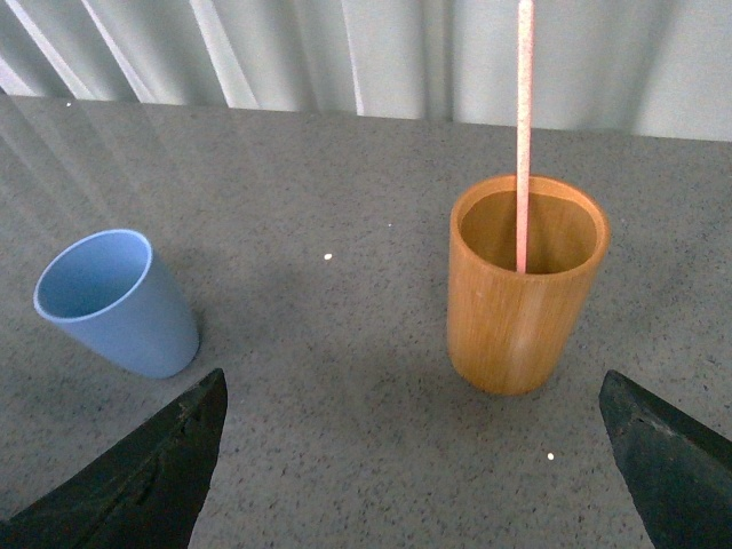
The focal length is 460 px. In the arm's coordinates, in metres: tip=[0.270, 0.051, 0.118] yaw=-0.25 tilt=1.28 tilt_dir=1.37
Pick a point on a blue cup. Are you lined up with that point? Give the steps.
Blue cup: pixel (95, 286)
Going straight down, the gripper lands: below the image
Offset right in the image: about -0.231 m
Offset up in the image: about 0.168 m
Image right, in the arm's axes = (cos(yaw), sin(yaw)) = (cos(-0.25), sin(-0.25)) = (0.969, -0.247)
Image up, in the arm's axes = (-sin(yaw), cos(yaw)) = (0.247, 0.969)
Move = offset right * image right + offset up * image up = -0.231 * (0.969, -0.247) + 0.168 * (0.247, 0.969) = (-0.182, 0.220) m
New position = tip + move = (0.270, 0.051) + (-0.182, 0.220) = (0.088, 0.271) m
Length of the move = sqrt((-0.182)^2 + 0.220^2) = 0.286 m
Lined up (within 0.02 m)? 0.286 >= 0.02, so no
